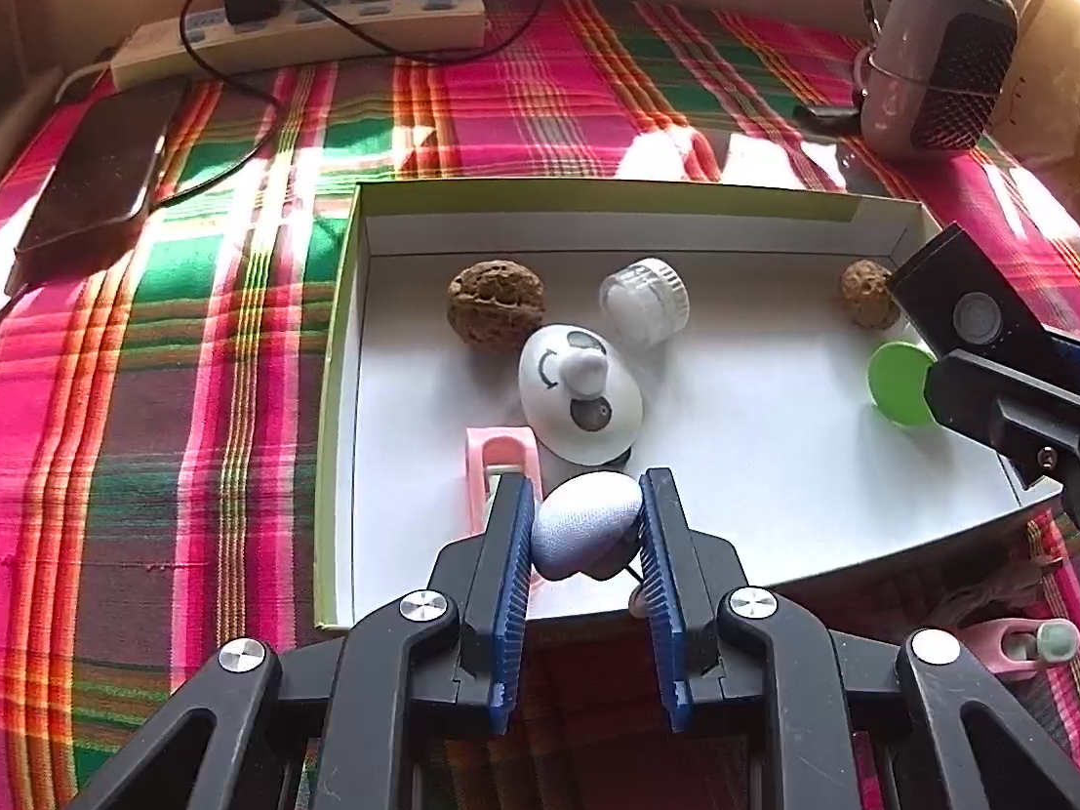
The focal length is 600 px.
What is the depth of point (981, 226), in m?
0.314
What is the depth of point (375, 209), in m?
0.201
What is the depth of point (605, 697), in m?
0.134
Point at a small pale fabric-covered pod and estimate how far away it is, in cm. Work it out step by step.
Position in the image: (583, 522)
Opposite edges: (586, 473), (586, 576)
Span in the image = 576 - 473 = 103 px
Physical span ~ 2.0 cm
Distance = focal length * physical span / span in the image = 600 * 2.0 / 103 = 11.7 cm
